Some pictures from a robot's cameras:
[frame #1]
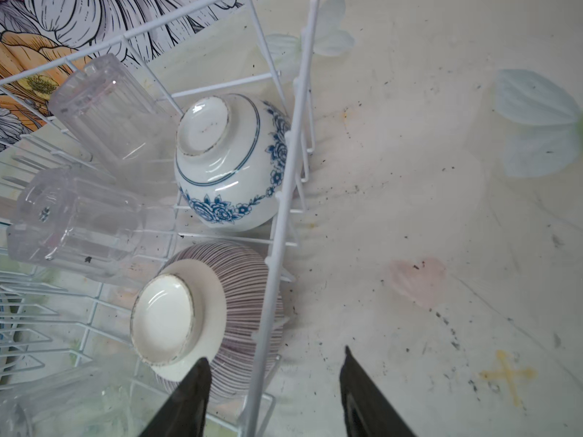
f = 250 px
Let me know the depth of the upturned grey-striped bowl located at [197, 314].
Approximately 13.1 cm.

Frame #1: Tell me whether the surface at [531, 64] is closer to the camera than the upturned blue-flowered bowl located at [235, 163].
No.

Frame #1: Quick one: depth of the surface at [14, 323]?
Approximately 28.9 cm.

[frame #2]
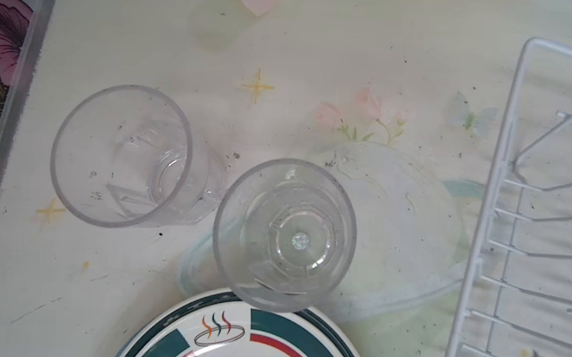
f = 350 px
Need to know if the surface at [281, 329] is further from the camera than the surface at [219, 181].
No.

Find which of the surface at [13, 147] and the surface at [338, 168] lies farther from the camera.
The surface at [13, 147].

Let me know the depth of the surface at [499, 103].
Approximately 28.4 cm.

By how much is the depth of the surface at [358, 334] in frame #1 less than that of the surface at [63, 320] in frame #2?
13.5 cm.

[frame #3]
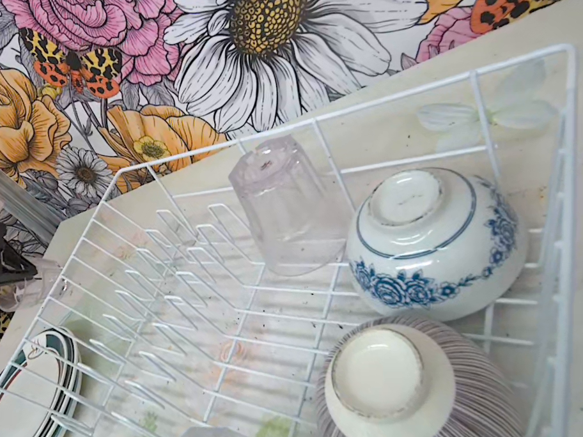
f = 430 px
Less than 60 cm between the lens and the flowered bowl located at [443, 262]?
Yes.

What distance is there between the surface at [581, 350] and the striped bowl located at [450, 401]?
Approximately 10.4 cm.

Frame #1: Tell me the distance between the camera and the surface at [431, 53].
Approximately 22.6 cm.

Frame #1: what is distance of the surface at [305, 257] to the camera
Approximately 20.7 cm.

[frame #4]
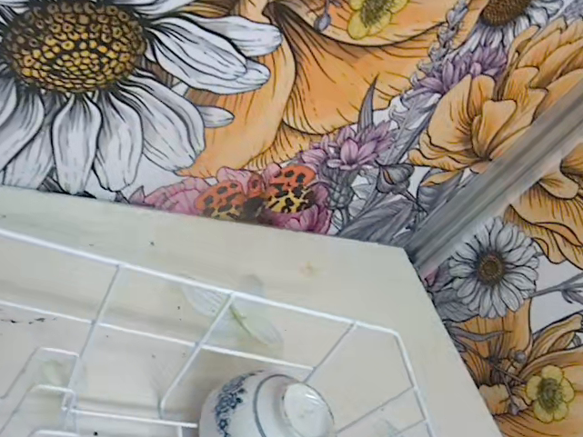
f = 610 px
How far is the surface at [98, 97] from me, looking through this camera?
Approximately 50.6 cm.

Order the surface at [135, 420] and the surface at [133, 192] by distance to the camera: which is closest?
The surface at [135, 420].

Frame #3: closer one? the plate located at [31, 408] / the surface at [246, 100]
The plate located at [31, 408].

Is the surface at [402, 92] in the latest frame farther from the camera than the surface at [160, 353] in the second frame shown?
Yes.

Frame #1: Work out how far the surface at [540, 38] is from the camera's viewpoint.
Approximately 20.1 cm.

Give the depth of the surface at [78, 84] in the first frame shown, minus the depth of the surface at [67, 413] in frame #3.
-24.9 cm.

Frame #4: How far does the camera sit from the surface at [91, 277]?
Approximately 50.1 cm.

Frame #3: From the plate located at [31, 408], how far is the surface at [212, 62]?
Approximately 48.2 cm.

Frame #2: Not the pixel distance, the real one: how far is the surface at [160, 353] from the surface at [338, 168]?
Approximately 18.1 cm.

